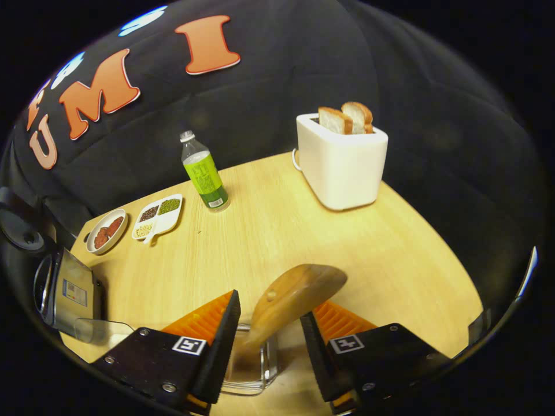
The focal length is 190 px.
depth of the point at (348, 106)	27 cm
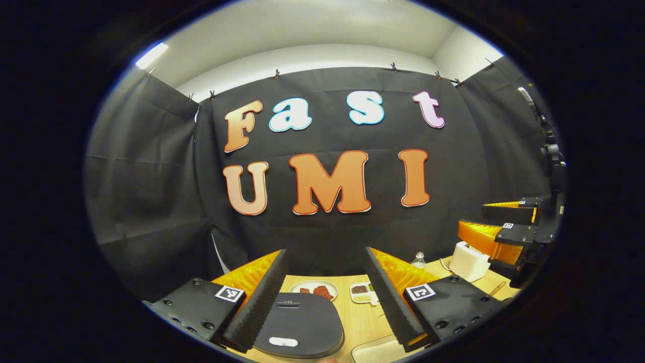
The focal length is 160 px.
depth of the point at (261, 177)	77 cm
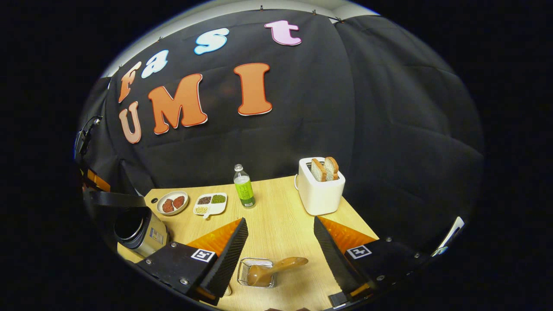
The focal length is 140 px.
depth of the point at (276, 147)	72 cm
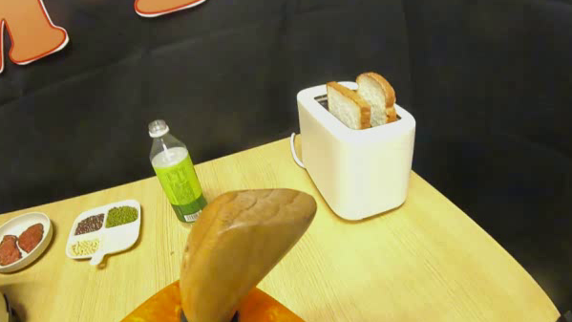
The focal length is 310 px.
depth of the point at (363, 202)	42 cm
